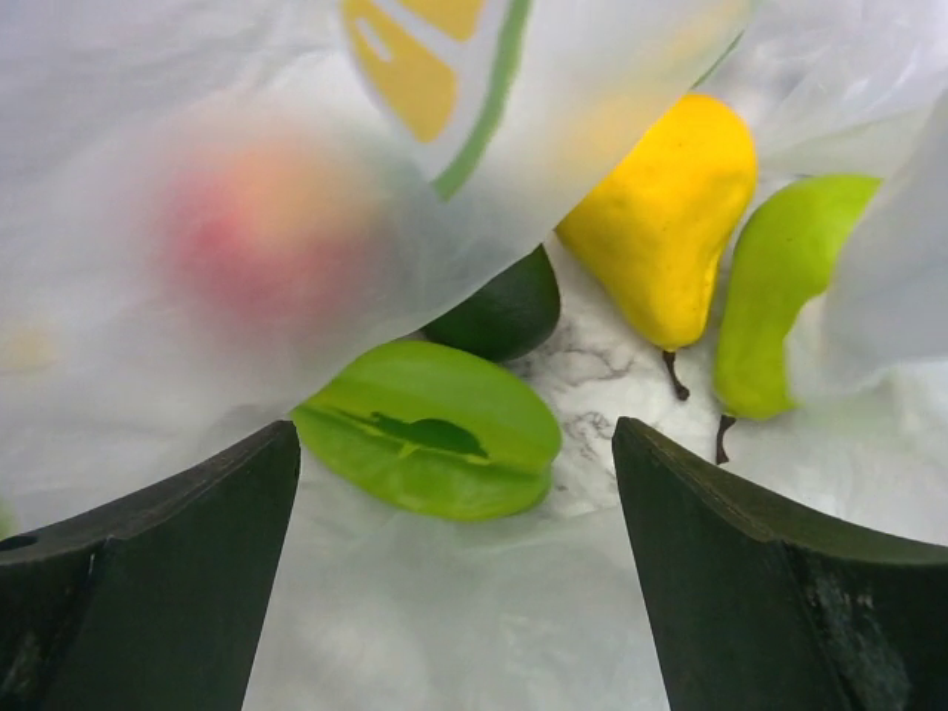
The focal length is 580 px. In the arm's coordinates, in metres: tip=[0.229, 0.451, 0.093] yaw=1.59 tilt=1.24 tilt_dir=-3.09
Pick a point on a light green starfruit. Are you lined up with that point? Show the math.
Light green starfruit: pixel (430, 442)
Spot straight below the gripper: (468, 462)
Error right in the picture ≈ -0.012 m
Error up in the picture ≈ 0.007 m
Picture right, in the arm's axes = (cos(yaw), sin(yaw)) = (cos(1.59), sin(1.59)) = (-0.019, 1.000)
Picture up, in the arm's axes = (-sin(yaw), cos(yaw)) = (-1.000, -0.019)
Move = error right × picture right + error up × picture up = -0.012 × (-0.019, 1.000) + 0.007 × (-1.000, -0.019) = (-0.007, -0.012) m
Target = tip + move = (0.229, 0.451) + (-0.007, -0.012) = (0.222, 0.439) m
Length of the move = √((-0.007)² + (-0.012)²) = 0.014 m
Lined up (within 0.02 m)? 0.014 < 0.02, so yes
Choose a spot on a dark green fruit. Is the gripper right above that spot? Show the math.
Dark green fruit: pixel (507, 311)
Spot straight below the gripper: (468, 462)
Error right in the picture ≈ 0.014 m
Error up in the picture ≈ 0.050 m
Picture right, in the arm's axes = (cos(yaw), sin(yaw)) = (cos(1.59), sin(1.59)) = (-0.019, 1.000)
Picture up, in the arm's axes = (-sin(yaw), cos(yaw)) = (-1.000, -0.019)
Move = error right × picture right + error up × picture up = 0.014 × (-0.019, 1.000) + 0.050 × (-1.000, -0.019) = (-0.050, 0.013) m
Target = tip + move = (0.229, 0.451) + (-0.050, 0.013) = (0.179, 0.464) m
Length of the move = √((-0.050)² + 0.013²) = 0.052 m
Lined up (within 0.02 m)? 0.052 ≥ 0.02, so no
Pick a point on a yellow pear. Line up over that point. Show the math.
Yellow pear: pixel (662, 222)
Spot straight below the gripper: (468, 462)
Error right in the picture ≈ 0.068 m
Error up in the picture ≈ 0.079 m
Picture right, in the arm's axes = (cos(yaw), sin(yaw)) = (cos(1.59), sin(1.59)) = (-0.019, 1.000)
Picture up, in the arm's axes = (-sin(yaw), cos(yaw)) = (-1.000, -0.019)
Move = error right × picture right + error up × picture up = 0.068 × (-0.019, 1.000) + 0.079 × (-1.000, -0.019) = (-0.080, 0.066) m
Target = tip + move = (0.229, 0.451) + (-0.080, 0.066) = (0.149, 0.517) m
Length of the move = √((-0.080)² + 0.066²) = 0.104 m
Lined up to begin with (within 0.02 m)? 0.104 ≥ 0.02, so no
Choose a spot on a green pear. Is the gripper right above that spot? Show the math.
Green pear: pixel (778, 289)
Spot straight below the gripper: (468, 462)
Error right in the picture ≈ 0.103 m
Error up in the picture ≈ 0.054 m
Picture right, in the arm's axes = (cos(yaw), sin(yaw)) = (cos(1.59), sin(1.59)) = (-0.019, 1.000)
Picture up, in the arm's axes = (-sin(yaw), cos(yaw)) = (-1.000, -0.019)
Move = error right × picture right + error up × picture up = 0.103 × (-0.019, 1.000) + 0.054 × (-1.000, -0.019) = (-0.056, 0.102) m
Target = tip + move = (0.229, 0.451) + (-0.056, 0.102) = (0.173, 0.553) m
Length of the move = √((-0.056)² + 0.102²) = 0.116 m
Lined up (within 0.02 m)? 0.116 ≥ 0.02, so no
